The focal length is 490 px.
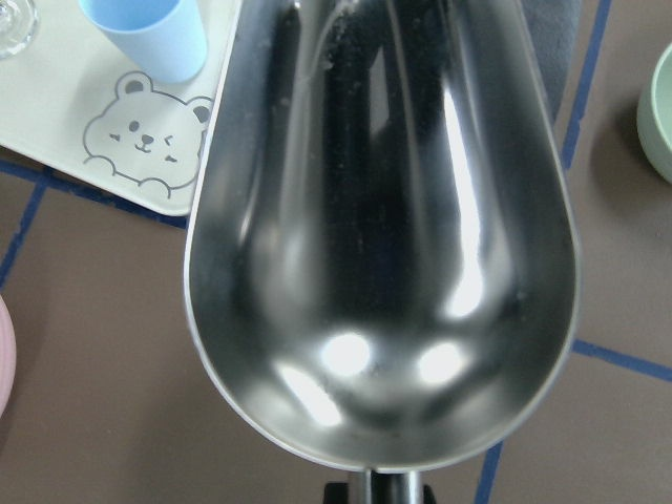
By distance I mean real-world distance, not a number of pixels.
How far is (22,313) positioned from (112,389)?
9.3 centimetres

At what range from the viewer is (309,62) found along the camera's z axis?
6.50 inches

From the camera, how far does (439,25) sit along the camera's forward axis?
0.165 metres

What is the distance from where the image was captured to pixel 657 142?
0.343 meters

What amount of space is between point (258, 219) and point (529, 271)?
3.46 inches

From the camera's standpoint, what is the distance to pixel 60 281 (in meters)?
0.374

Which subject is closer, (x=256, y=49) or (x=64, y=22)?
(x=256, y=49)

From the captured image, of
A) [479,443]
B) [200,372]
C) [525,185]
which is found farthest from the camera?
[200,372]

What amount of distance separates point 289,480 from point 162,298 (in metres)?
0.163

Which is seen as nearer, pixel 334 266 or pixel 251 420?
pixel 251 420

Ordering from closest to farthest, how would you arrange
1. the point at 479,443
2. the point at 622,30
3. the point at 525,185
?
the point at 479,443, the point at 525,185, the point at 622,30

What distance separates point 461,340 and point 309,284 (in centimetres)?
5.1

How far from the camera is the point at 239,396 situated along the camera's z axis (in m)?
0.136

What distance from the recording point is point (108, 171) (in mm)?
389

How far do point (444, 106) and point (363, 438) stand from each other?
0.357 ft

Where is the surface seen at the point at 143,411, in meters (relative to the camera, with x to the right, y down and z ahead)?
(-0.142, 0.118, 0.355)

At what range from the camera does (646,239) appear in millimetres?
373

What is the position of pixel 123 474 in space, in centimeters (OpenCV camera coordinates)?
(-15.3, 16.0, 34.7)

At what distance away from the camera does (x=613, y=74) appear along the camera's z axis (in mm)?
399

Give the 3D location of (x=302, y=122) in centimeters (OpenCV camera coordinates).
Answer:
(-1.2, -4.3, 16.4)

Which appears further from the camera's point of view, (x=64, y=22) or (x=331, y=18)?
(x=64, y=22)

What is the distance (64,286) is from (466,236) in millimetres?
333

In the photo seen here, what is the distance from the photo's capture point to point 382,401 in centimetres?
14.3
